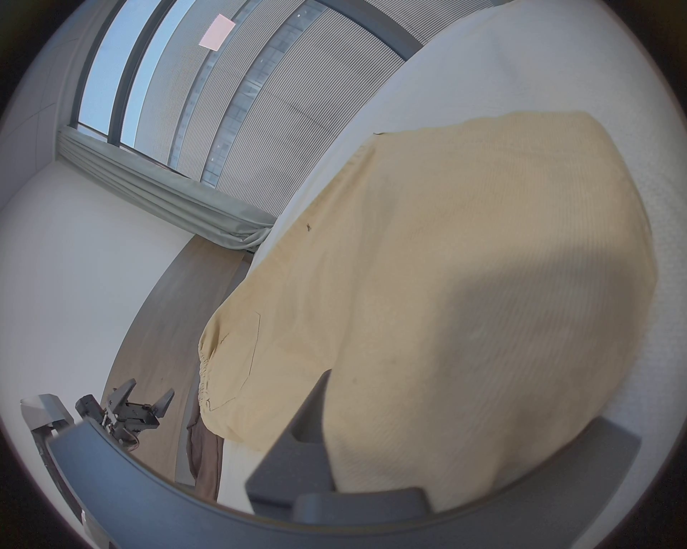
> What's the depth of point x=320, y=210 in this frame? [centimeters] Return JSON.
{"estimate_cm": 18.7}
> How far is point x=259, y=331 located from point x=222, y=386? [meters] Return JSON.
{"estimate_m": 0.101}
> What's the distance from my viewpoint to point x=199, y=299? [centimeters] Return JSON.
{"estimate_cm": 86.2}
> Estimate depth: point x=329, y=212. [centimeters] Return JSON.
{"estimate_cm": 17.3}
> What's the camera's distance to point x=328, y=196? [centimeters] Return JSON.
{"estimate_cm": 18.1}
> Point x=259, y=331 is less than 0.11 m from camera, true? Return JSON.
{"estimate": false}
